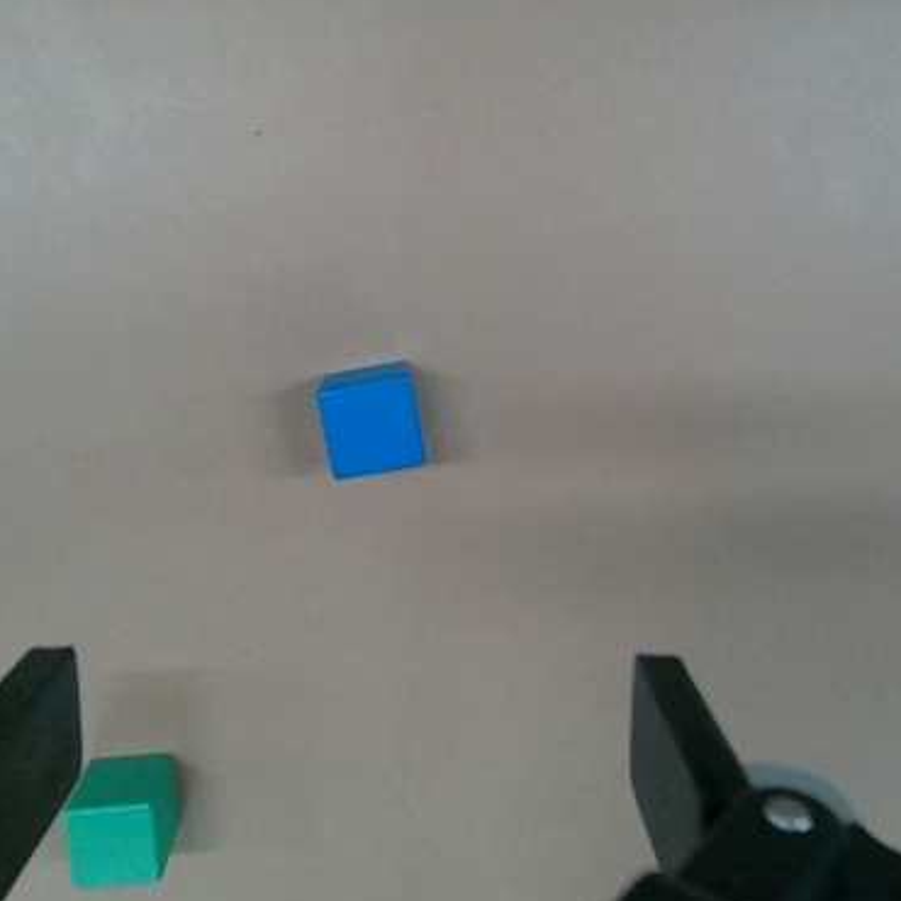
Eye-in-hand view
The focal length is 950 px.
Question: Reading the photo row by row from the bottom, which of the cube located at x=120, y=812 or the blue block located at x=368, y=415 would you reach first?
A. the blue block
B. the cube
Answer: B. the cube

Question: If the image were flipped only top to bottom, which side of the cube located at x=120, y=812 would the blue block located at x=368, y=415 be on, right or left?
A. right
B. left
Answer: A. right

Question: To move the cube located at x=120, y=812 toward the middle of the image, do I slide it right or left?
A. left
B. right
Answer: B. right

